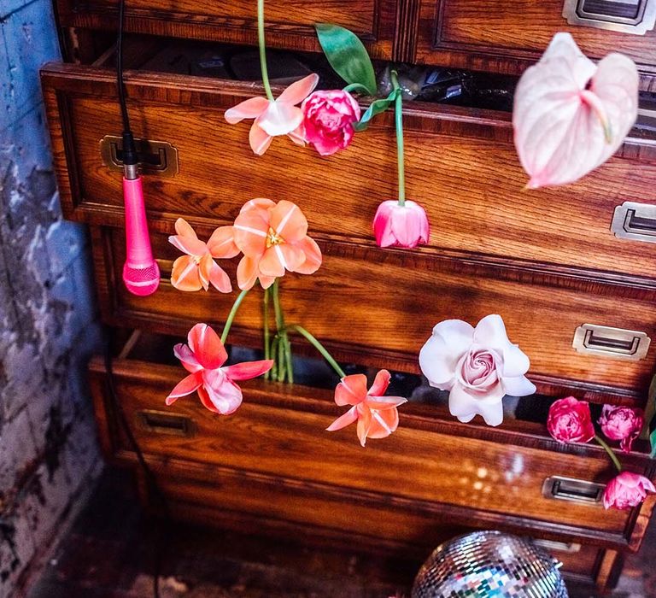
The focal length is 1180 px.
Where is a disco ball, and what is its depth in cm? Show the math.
Location: (489, 569)
Endpoints: (420, 569), (557, 569)
Apparent span = 557 − 420 = 137 px
Actual span ≈ 18.1 cm
Depth = focal length × actual span / apparent span = 1180 × 18.1 / 137 = 155.9 cm
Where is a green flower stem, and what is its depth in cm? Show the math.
Location: (400, 137)
Endpoints: (395, 71), (403, 204)
Apparent span = √((403 − 395)² + (204 − 71)²) = 133 px
Actual span ≈ 15.0 cm
Depth = focal length × actual span / apparent span = 1180 × 15.0 / 133 = 133.1 cm
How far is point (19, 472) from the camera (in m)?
1.69
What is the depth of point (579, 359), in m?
1.51
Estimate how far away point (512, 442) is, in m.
1.58
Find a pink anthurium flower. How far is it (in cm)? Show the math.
Location: (572, 112)
Endpoints: (530, 187), (610, 54)
Apparent span = √((610 − 530)² + (187 − 54)²) = 155 px
Actual span ≈ 15.3 cm
Depth = focal length × actual span / apparent span = 1180 × 15.3 / 155 = 116.5 cm
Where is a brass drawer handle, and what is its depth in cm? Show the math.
Location: (145, 155)
Endpoints: (100, 149), (177, 161)
Apparent span = √((177 − 100)² + (161 − 149)²) = 78 px
Actual span ≈ 9.5 cm
Depth = focal length × actual span / apparent span = 1180 × 9.5 / 78 = 143.7 cm
